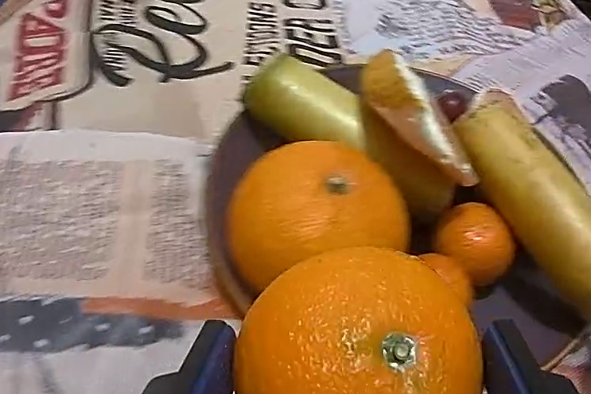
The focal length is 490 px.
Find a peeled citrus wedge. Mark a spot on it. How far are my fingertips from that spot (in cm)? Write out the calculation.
Where the fingertips would meet: pixel (361, 332), depth ≈ 13.1 cm
Peeled citrus wedge: pixel (412, 116), depth ≈ 17.7 cm
Ahead = object depth - fingertip depth = 17.7 - 13.1 = 4.6 cm
Right of the fingertips ≈ 1.8 cm
Down from the fingertips ≈ -6.7 cm
Distance = sqrt(ahead^2 + right^2 + down^2) = sqrt(4.6^2 + 1.8^2 + (-6.7)^2) = 8.3 cm
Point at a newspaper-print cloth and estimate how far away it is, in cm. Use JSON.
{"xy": [42, 185], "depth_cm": 18.9}
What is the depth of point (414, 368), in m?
0.098
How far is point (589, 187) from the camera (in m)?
0.273
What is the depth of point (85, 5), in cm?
30.7
